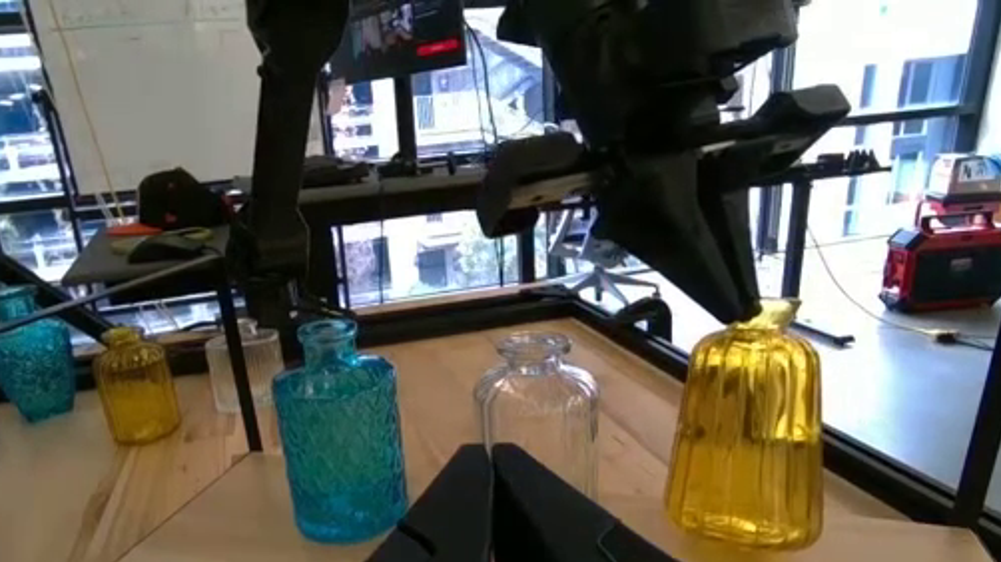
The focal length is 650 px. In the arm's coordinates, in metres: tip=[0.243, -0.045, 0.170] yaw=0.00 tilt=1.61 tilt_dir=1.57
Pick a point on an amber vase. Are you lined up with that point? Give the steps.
Amber vase: at (744, 439)
Spot straight below the gripper: below the picture
Error right in the picture: about 0.123 m
Error up in the picture: about 0.164 m
Picture right, in the arm's axes = (cos(yaw), sin(yaw)) = (cos(0.00), sin(0.00)) = (1.000, 0.000)
Picture up, in the arm's axes = (-sin(yaw), cos(yaw)) = (0.000, 1.000)
Move = error right * picture right + error up * picture up = 0.123 * (1.000, 0.000) + 0.164 * (0.000, 1.000) = (0.123, 0.164) m
Target = tip + move = (0.243, -0.045) + (0.123, 0.164) = (0.366, 0.119) m
Distance to move = sqrt(0.123^2 + 0.164^2) = 0.205 m
Lined up (within 0.02 m)? 0.205 >= 0.02, so no
